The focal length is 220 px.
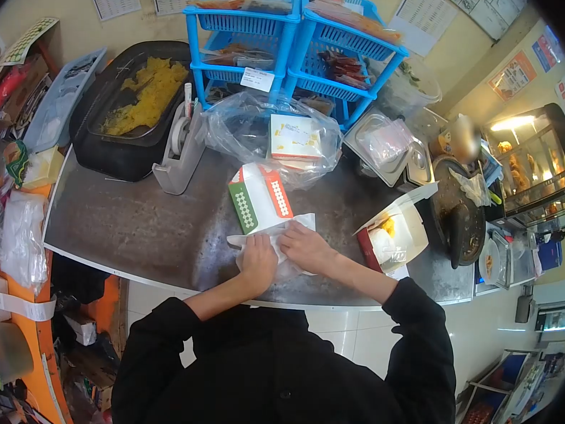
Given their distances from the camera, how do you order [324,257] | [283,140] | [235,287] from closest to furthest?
1. [235,287]
2. [324,257]
3. [283,140]

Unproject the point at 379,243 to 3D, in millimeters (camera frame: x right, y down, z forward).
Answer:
(226, 73, 475)

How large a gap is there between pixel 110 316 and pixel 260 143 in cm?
130.4

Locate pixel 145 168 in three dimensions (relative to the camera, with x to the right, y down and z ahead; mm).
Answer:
(-338, -110, 466)

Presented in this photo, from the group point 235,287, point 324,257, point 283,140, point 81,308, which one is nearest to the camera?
point 235,287

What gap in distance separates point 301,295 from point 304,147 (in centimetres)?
32.4

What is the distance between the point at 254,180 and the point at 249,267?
0.575 feet

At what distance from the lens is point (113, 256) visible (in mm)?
408

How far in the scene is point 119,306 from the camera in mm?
935

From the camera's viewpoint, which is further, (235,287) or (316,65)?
(316,65)

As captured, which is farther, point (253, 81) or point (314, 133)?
point (314, 133)

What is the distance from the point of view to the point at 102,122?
46.9 cm

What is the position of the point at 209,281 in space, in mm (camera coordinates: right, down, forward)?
(-157, 150, 442)

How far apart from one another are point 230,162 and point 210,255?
0.226 m

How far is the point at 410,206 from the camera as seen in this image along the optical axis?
529 millimetres

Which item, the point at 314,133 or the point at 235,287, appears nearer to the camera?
the point at 235,287

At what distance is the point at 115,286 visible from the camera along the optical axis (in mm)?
951

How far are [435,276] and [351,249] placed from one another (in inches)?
13.45

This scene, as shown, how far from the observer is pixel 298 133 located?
45.5cm

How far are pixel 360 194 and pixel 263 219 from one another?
0.960ft

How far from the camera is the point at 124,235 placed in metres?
0.423

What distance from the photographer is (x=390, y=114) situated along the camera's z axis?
0.535 m

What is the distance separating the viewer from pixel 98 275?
3.067ft
